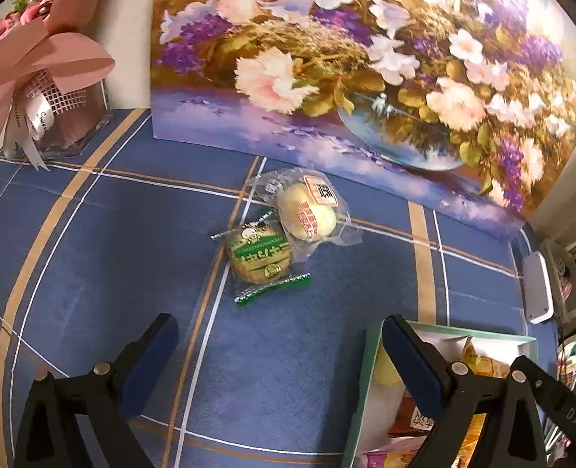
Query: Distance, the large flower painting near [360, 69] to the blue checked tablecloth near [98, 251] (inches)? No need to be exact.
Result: Close to 13 inches.
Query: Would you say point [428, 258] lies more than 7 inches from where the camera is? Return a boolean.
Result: True
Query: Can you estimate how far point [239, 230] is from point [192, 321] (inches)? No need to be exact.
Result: Roughly 3 inches.
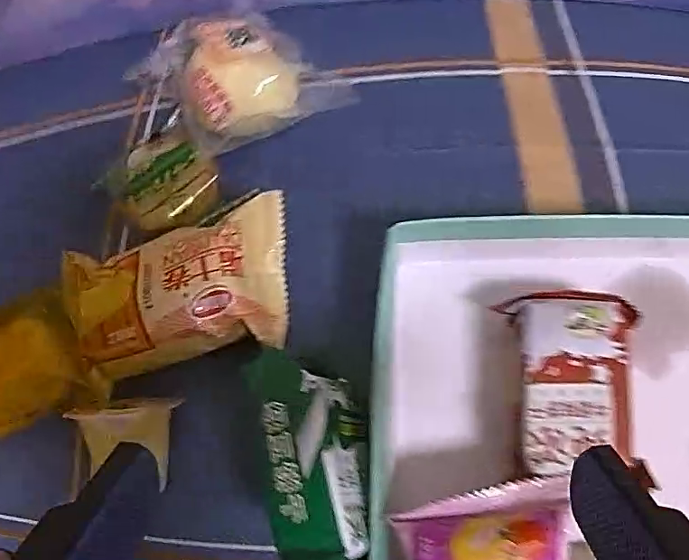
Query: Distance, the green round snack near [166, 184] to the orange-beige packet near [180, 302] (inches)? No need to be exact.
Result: Close to 3 inches.
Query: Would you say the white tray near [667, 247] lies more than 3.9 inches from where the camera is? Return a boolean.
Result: True
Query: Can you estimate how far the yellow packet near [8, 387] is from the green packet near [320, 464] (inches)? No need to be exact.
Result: Roughly 5 inches.
